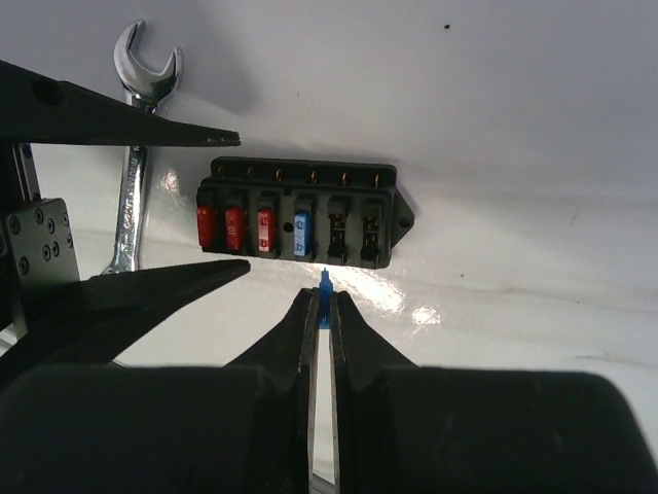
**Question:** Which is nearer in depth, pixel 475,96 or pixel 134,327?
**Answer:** The closer one is pixel 134,327.

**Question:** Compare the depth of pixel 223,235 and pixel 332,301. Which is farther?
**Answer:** The farther one is pixel 223,235.

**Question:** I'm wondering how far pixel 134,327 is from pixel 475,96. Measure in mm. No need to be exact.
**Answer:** Roughly 170 millimeters in a straight line.

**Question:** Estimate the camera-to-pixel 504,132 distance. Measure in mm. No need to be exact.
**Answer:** The camera is 180 millimeters from pixel 504,132.

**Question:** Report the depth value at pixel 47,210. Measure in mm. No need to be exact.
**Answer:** 157 millimeters, roughly.

